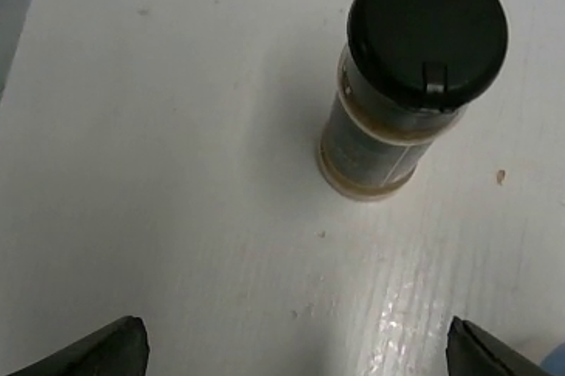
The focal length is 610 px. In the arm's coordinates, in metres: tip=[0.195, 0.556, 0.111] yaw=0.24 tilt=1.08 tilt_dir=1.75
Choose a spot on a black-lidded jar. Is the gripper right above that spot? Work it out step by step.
Black-lidded jar: pixel (424, 51)
Spot straight below the gripper: (279, 350)
Error right in the picture ~ 0.030 m
Error up in the picture ~ 0.067 m
Picture right, in the arm's axes = (cos(yaw), sin(yaw)) = (cos(0.24), sin(0.24)) = (0.971, 0.238)
Picture up, in the arm's axes = (-sin(yaw), cos(yaw)) = (-0.238, 0.971)
Move = error right * picture right + error up * picture up = 0.030 * (0.971, 0.238) + 0.067 * (-0.238, 0.971) = (0.013, 0.072) m
Goal = tip + move = (0.195, 0.556) + (0.013, 0.072) = (0.208, 0.628) m
Length of the move = sqrt(0.013**2 + 0.072**2) = 0.073 m
Lined up (within 0.02 m)? 0.073 >= 0.02, so no
